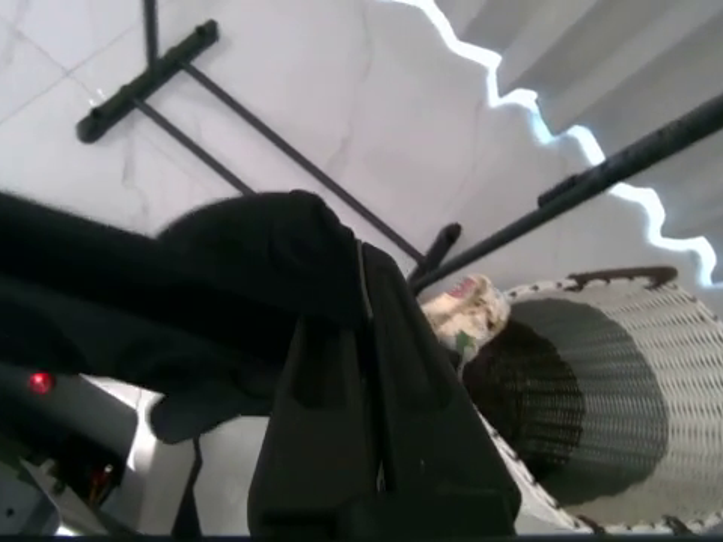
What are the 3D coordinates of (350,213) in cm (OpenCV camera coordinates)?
(-2.9, -12.9, 109.6)

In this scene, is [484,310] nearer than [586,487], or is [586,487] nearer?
[484,310]

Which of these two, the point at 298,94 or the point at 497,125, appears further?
the point at 497,125

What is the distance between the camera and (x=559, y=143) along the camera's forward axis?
138.0 centimetres

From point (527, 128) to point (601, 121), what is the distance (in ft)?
0.57

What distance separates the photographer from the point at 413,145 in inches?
47.77

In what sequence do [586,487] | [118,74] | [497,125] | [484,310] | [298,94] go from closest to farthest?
1. [484,310]
2. [586,487]
3. [118,74]
4. [298,94]
5. [497,125]

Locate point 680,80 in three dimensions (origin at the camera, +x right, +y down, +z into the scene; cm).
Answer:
(68.3, -41.2, 112.1)

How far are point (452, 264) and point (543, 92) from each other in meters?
0.68

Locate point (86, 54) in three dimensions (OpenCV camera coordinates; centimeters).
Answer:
(-58.0, -45.7, 96.7)

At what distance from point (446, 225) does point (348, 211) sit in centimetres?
24.8

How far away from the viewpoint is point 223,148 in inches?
40.53

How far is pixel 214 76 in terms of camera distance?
1.07 metres

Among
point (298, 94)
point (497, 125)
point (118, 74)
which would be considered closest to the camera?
point (118, 74)

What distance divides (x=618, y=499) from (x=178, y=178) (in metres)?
0.94

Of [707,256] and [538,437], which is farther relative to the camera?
[707,256]

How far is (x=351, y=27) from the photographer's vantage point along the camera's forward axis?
1237mm

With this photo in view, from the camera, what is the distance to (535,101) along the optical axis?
136.1cm

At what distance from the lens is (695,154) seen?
1244 mm

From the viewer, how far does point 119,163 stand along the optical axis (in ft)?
3.07

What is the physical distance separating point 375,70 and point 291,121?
0.28m

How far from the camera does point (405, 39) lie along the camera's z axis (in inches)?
50.67

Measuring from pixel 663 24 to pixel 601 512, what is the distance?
3.081 ft
